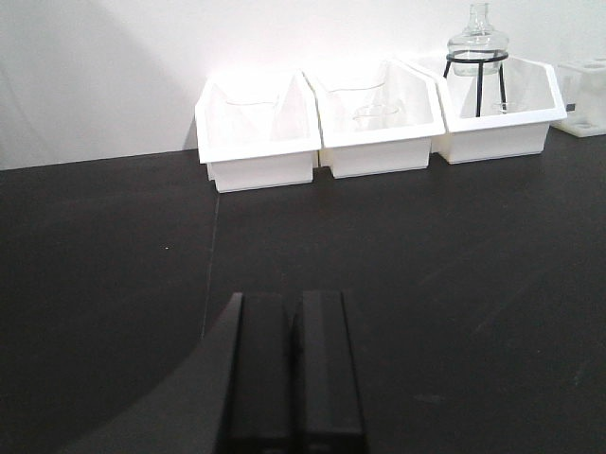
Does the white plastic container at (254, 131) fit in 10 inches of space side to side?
Yes.
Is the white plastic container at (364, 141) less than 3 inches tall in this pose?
No.
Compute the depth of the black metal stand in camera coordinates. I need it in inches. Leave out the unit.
24.3
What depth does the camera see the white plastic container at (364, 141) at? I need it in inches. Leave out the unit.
23.4
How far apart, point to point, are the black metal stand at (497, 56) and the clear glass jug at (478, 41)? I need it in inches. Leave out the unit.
1.3
